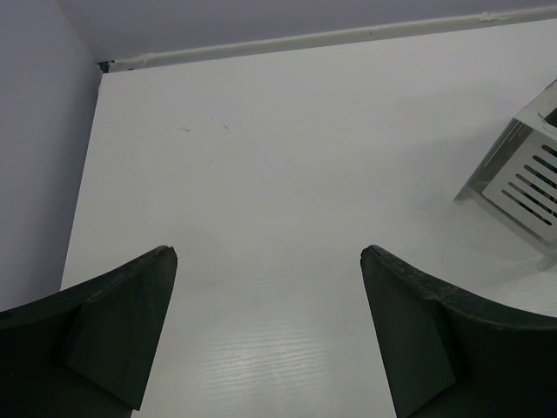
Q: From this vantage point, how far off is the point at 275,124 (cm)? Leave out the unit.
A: 44.0
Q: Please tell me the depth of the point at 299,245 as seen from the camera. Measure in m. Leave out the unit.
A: 0.359
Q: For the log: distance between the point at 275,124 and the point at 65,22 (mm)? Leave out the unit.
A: 337
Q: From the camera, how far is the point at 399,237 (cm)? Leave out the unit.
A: 35.6
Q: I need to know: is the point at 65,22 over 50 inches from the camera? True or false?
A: false
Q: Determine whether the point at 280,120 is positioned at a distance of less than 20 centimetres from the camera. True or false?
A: false
